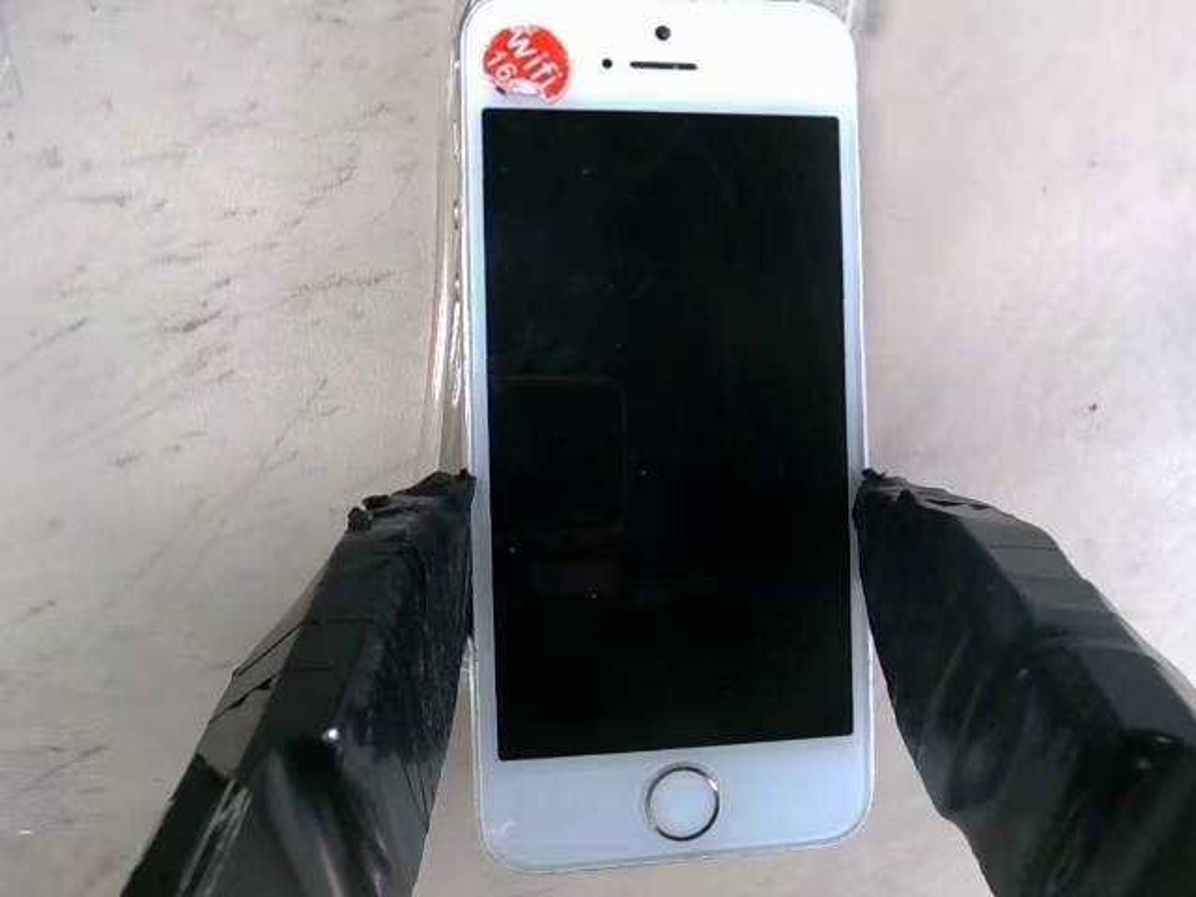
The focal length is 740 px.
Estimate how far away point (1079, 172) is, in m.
0.115
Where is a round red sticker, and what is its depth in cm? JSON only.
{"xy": [526, 62], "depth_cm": 9.7}
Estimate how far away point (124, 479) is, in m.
0.099
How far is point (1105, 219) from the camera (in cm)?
11.6
